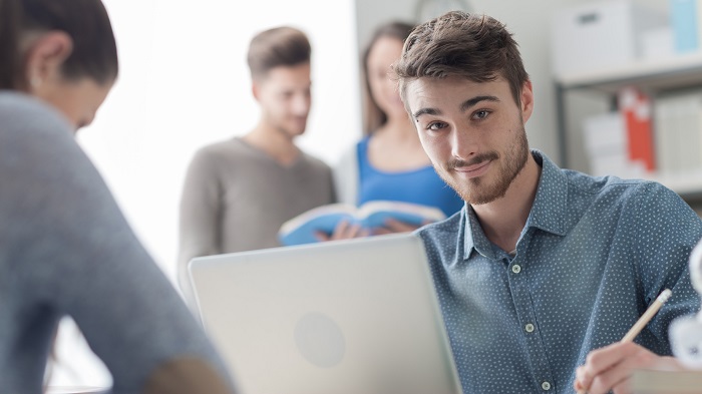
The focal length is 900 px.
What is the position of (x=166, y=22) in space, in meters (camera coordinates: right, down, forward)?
(-0.56, -0.53, 2.76)

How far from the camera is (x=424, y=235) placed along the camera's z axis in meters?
1.51

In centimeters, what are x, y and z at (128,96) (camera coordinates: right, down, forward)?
(-65, -30, 266)

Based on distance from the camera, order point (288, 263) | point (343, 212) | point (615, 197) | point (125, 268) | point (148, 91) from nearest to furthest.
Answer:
point (125, 268) → point (288, 263) → point (615, 197) → point (343, 212) → point (148, 91)

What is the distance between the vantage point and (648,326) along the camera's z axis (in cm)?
127

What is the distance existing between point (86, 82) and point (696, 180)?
2770 mm

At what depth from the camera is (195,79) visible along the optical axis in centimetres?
282

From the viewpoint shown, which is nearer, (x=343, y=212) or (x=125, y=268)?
(x=125, y=268)

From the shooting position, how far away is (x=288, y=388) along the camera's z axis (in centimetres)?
116

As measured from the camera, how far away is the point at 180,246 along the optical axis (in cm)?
239

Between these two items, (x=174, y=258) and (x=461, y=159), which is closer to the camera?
(x=461, y=159)

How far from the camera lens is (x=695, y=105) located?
3.23m

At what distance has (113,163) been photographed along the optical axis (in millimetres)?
2621

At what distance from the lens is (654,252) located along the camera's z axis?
1277 millimetres

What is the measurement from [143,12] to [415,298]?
1863 mm

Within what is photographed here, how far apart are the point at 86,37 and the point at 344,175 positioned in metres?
1.77

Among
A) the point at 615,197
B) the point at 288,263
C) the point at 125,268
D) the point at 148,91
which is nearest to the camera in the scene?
the point at 125,268

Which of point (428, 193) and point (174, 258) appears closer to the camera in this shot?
point (428, 193)

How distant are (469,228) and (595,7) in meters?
2.19

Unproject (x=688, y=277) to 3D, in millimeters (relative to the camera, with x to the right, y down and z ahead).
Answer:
(455, 108, 1217)

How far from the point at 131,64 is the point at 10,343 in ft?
7.08

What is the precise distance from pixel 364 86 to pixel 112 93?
29.4 inches

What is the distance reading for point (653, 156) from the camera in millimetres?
3301
